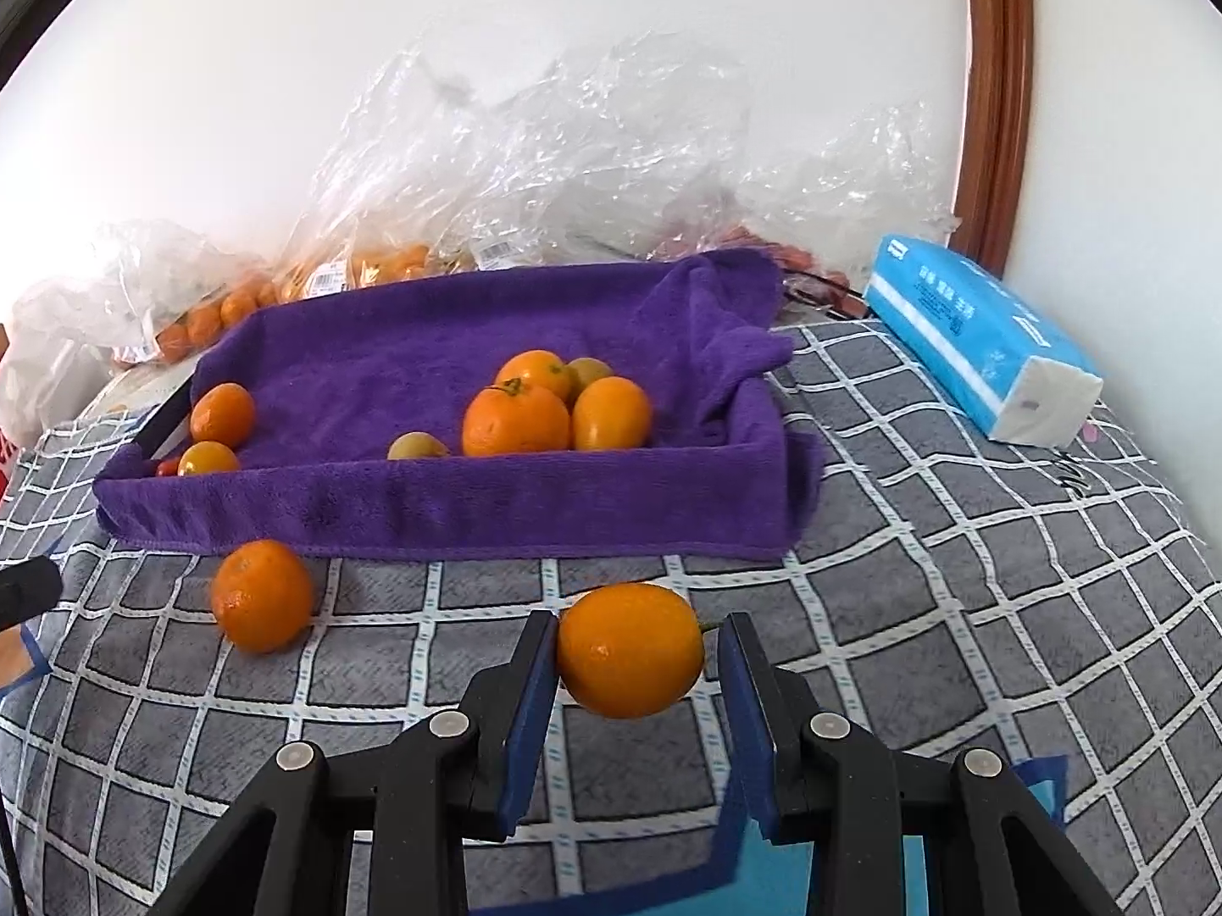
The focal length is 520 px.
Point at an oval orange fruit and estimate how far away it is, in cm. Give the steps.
Location: (613, 412)
Edge pixels: (572, 413), (652, 413)
Size in pixels = 652 - 572 = 80 px
Actual size: about 3.1 cm
Distance = focal length * actual size / size in pixels = 520 * 3.1 / 80 = 20.1 cm
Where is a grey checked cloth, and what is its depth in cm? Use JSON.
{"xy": [1022, 603], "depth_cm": 15.1}
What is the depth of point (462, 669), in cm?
14.5
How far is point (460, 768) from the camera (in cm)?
7.0
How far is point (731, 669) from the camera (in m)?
0.100
